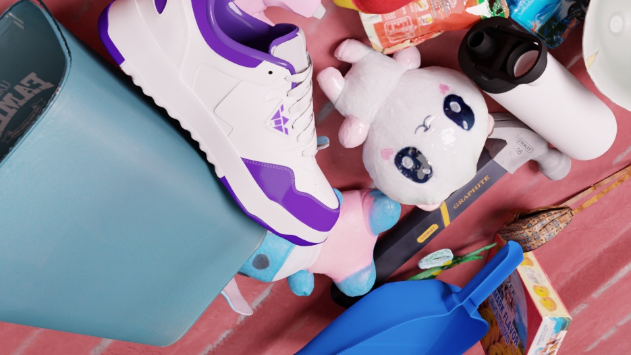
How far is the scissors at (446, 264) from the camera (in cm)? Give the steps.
Edges: (407, 280), (494, 242)
Physical size across the view ≈ 11.3 cm
Size in pixels = √((494 - 407)² + (280 - 242)²) = 95 px
Focal length ≈ 620 px
Depth = focal length × physical size / size in pixels = 620 × 11.3 / 95 = 73.7 cm
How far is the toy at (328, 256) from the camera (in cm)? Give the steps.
Edges: (235, 312), (399, 204)
Physical size across the view ≈ 20.0 cm
Size in pixels = √((399 - 235)² + (312 - 204)²) = 196 px
Depth = focal length × physical size / size in pixels = 620 × 20.0 / 196 = 63.3 cm
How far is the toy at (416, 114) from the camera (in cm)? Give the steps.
Edges: (321, 70), (474, 176)
Physical size across the view ≈ 17.9 cm
Size in pixels = √((474 - 321)² + (176 - 70)²) = 186 px
Depth = focal length × physical size / size in pixels = 620 × 17.9 / 186 = 59.7 cm
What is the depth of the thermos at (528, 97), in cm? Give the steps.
Edges: (469, 31), (611, 145)
Physical size across the view ≈ 17.4 cm
Size in pixels = √((611 - 469)² + (145 - 31)²) = 182 px
Depth = focal length × physical size / size in pixels = 620 × 17.4 / 182 = 59.3 cm
